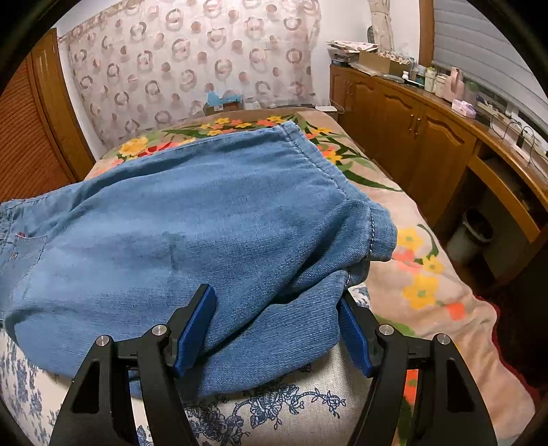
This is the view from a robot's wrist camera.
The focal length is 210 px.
What is the distance between the camera and the spot at 412,267?
=> 14.7 inches
The bed at 428,260 vs the spot at 115,262: how much deeper into the scene is the first? Write missing for anything that's not in the picture.
=> 9.5 inches
Find a patterned curtain. Give the pixel, then the depth in inches. Write missing for anything that's not in the picture.
=> 192,62, 48.5 inches
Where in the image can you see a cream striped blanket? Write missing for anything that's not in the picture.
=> missing
